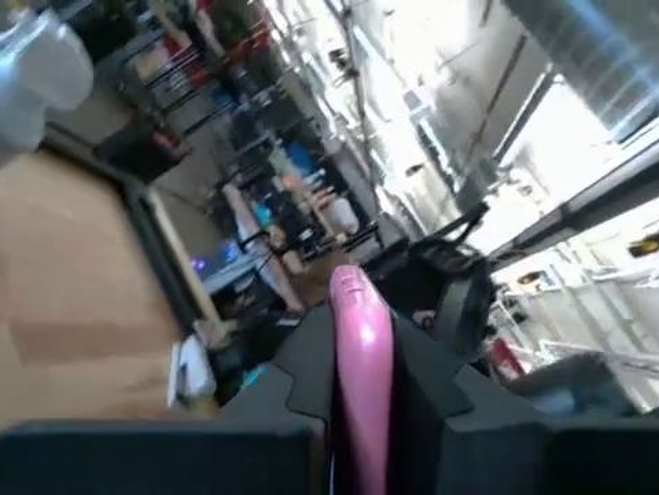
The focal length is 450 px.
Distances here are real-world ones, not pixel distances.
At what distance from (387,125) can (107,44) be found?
9.521ft

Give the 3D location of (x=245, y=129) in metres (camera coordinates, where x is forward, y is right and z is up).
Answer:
(5.041, -0.964, 1.335)

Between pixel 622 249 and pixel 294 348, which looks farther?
pixel 622 249

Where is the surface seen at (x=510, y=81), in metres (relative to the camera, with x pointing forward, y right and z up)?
(3.603, 1.446, 1.327)

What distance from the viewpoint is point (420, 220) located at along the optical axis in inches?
204.03

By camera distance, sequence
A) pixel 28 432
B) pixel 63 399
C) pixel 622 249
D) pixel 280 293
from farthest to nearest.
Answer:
1. pixel 622 249
2. pixel 280 293
3. pixel 63 399
4. pixel 28 432

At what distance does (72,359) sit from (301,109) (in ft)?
15.91

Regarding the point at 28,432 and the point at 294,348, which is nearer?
the point at 28,432

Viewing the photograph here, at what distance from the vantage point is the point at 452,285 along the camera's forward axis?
1.452 feet

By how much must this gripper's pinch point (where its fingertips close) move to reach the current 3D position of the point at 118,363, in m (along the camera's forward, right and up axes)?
(0.394, -0.251, -0.114)

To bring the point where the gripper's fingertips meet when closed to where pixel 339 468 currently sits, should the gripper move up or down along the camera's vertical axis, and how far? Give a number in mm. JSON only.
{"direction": "down", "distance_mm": 20}

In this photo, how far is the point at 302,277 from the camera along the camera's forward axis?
93.66 inches

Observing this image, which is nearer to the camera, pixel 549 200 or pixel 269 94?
pixel 549 200

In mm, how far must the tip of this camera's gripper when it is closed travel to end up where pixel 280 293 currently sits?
2140

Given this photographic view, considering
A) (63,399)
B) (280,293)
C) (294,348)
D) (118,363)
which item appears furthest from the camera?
(280,293)

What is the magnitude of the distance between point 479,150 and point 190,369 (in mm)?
4342

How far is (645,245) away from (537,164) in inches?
39.31

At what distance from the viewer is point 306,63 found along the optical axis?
4.89 m

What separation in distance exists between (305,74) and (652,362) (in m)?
4.21

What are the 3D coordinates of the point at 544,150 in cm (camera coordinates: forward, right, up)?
(356.1, 169.8, 76.6)

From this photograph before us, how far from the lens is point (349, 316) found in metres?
0.09

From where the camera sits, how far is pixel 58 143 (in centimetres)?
63.0

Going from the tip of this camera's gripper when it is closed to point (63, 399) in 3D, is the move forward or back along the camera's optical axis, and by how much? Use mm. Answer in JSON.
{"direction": "forward", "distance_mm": 288}

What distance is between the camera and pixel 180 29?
151.88 inches

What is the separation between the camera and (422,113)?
5003mm

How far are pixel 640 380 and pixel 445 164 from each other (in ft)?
8.96

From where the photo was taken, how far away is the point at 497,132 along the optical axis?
13.343 ft
